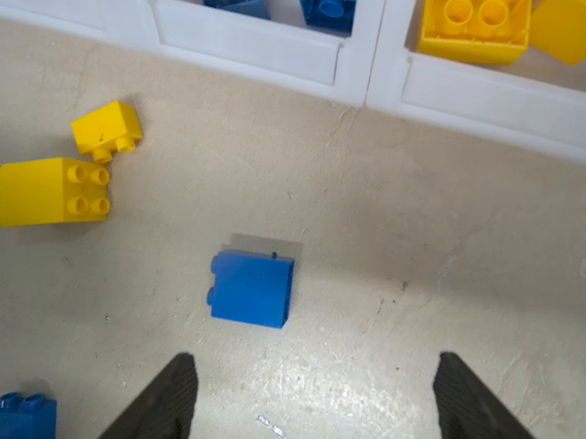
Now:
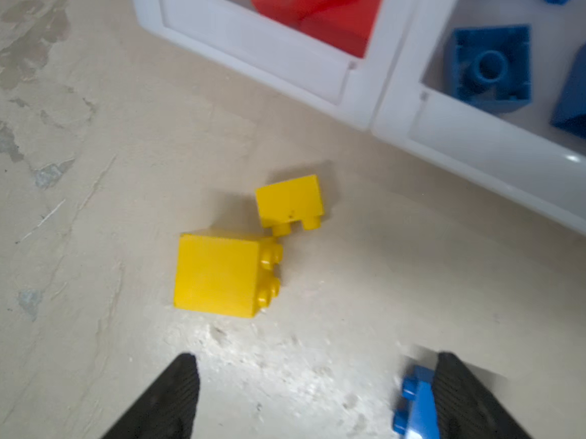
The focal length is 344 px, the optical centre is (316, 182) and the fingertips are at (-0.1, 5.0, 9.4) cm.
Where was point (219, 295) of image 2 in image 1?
[35, 208]
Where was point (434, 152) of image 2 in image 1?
[187, 53]
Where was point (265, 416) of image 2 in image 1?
[113, 324]
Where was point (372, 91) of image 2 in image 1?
[118, 9]
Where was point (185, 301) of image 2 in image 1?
[8, 219]
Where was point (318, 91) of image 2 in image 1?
[91, 23]
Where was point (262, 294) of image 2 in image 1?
[71, 201]
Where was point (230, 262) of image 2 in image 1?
[40, 179]
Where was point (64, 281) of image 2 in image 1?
out of view
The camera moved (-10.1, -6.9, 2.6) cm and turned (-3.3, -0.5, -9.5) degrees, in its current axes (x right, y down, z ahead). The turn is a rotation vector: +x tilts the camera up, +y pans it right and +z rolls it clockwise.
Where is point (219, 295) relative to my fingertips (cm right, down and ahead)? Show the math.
Same point in image 1: (35, 208)
Lens distortion: small
With the camera's turn undone = (35, 208) rotated by (3.3, 0.5, 9.5) degrees = (41, 142)
Disparity in x = 41 - 219 = -178 px
Pixels from centre = 41 - 316 = -275 px
Depth = (focal length · move right - pixels from centre · move ahead) / disparity = (344 · (-10.1) - (-275) · 2.6) / (-178) = (-3474.4 - (-715)) / (-178) = -2759.4 / (-178) = 15.5 cm
Right of the camera ≈ -4.4 cm
Down from the camera ≈ 4.8 cm
Offset = (right, down, depth) - fingertips = (-4.4, 4.8, 15.5) - (-0.1, 5.0, 9.4) = (-4.3, -0.2, 6.1) cm
Between the fingers? no
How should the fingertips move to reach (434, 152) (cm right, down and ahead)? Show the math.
Same point in image 1: (187, 53)
Lens distortion: small
With the camera's turn undone = (187, 53) rotated by (3.3, 0.5, 9.5) degrees = (212, 10)
Disparity in x = 212 - 434 = -222 px
Pixels from centre = 212 - 316 = -104 px
Depth = (focal length · move right - pixels from centre · move ahead) / disparity = (344 · (-10.1) - (-104) · 2.6) / (-222) = (-3474.4 - (-270.4)) / (-222) = -3204 / (-222) = 14.4 cm
Right of the camera = (x - centre x) · depth / focal length = (434 - 316) · 14.4 / 344 = 4.9 cm
Down from the camera = (y - centre y) · depth / focal length = (152 - 182) · 14.4 / 344 = -1.3 cm
Offset = (right, down, depth) - fingertips = (4.9, -1.3, 14.4) - (-0.1, 5.0, 9.4) = (5.0, -6.3, 5.0) cm
Between the fingers? no
